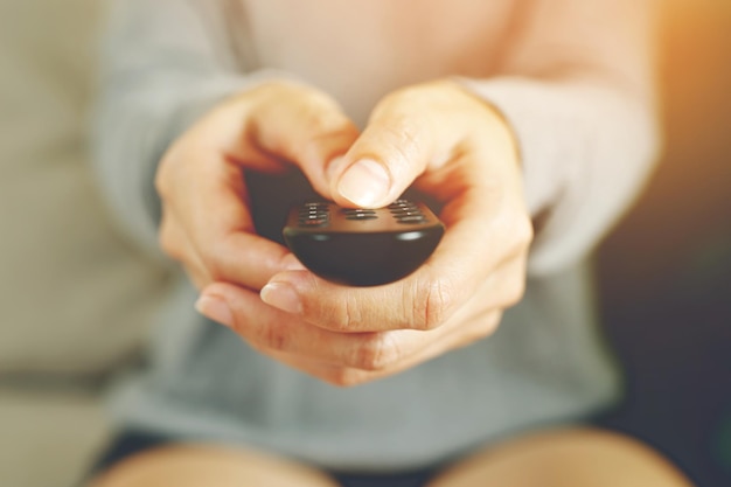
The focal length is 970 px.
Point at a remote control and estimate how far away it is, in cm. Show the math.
Position in the image: (362, 241)
Edges: (284, 238), (439, 239)
Apparent span = √((439 - 284)² + (239 - 238)²) = 155 px
Actual span ≈ 4.8 cm
Depth = focal length × actual span / apparent span = 970 × 4.8 / 155 = 30.0 cm
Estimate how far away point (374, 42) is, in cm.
42.6
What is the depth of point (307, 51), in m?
0.43
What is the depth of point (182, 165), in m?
0.40
